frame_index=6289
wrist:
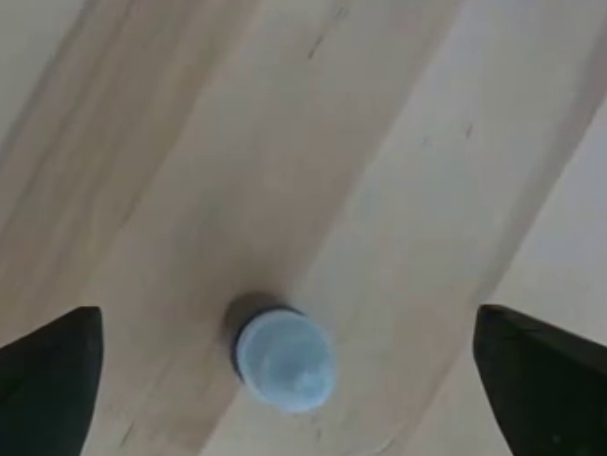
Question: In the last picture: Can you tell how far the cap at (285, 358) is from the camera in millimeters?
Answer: Approx. 103 millimetres

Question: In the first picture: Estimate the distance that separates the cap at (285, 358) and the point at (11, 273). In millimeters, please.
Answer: Approx. 70 millimetres

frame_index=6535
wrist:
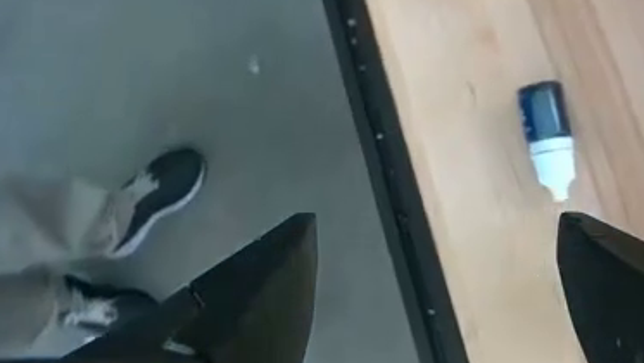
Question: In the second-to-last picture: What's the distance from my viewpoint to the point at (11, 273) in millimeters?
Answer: Approx. 127 millimetres

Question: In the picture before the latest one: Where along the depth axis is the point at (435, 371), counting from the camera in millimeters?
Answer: Approx. 152 millimetres

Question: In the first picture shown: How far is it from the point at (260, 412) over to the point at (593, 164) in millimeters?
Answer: Approx. 109 millimetres

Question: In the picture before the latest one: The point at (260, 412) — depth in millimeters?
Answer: Approx. 142 millimetres

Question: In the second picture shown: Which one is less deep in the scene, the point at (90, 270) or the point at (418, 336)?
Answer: The point at (418, 336)

